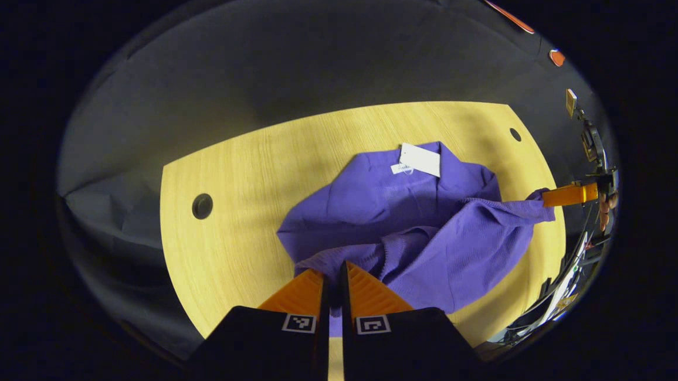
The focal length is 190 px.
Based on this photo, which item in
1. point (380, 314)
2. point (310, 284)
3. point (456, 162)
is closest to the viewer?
point (380, 314)

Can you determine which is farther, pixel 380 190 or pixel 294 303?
pixel 380 190

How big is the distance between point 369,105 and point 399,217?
0.971ft

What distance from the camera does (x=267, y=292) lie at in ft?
0.91

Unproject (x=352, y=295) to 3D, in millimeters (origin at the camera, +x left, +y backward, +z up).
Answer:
(-9, -97, -72)

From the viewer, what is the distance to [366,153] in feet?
1.13

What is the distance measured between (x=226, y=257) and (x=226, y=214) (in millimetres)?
99

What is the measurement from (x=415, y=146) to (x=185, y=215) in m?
0.55

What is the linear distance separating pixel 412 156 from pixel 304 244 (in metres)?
0.27

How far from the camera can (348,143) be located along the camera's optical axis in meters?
0.38

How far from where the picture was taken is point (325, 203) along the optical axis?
320mm

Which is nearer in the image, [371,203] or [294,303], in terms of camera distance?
[294,303]

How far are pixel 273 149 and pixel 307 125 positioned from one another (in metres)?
0.10

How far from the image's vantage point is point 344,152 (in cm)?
36.9

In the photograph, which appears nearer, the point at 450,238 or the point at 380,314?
the point at 380,314

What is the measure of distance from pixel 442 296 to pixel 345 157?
1.111 ft

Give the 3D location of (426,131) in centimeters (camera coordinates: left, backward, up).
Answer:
(-20.6, -38.5, 15.8)

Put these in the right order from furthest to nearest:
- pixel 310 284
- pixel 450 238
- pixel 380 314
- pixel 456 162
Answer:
pixel 456 162, pixel 450 238, pixel 310 284, pixel 380 314

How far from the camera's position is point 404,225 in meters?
0.31

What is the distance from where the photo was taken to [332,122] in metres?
0.39

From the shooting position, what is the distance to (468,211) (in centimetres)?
24.4

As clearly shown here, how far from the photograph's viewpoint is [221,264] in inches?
11.69

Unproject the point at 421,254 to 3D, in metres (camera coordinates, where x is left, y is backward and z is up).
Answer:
(-0.104, -0.207, -0.091)
